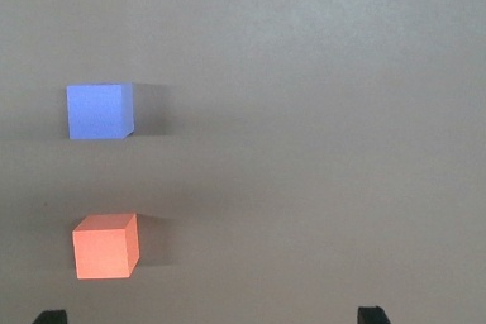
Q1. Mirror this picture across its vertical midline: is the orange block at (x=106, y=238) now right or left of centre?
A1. right

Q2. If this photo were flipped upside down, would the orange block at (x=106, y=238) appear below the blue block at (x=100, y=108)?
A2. no

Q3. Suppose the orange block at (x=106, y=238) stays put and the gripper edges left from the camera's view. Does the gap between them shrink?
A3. yes

